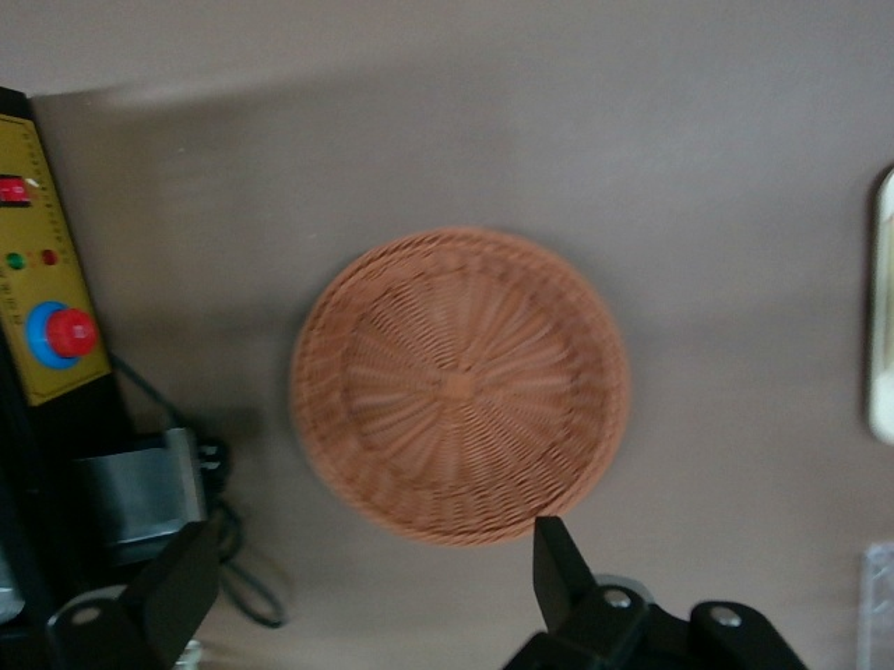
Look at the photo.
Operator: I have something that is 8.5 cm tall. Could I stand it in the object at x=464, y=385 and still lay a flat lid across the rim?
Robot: no
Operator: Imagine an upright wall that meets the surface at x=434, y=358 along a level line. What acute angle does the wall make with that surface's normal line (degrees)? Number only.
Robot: 0
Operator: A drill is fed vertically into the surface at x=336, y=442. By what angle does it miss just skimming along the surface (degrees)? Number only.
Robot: 31
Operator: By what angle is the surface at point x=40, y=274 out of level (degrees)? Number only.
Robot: 87
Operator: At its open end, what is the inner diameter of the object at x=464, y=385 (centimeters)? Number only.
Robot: 27.7
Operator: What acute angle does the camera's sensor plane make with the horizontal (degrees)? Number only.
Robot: 14
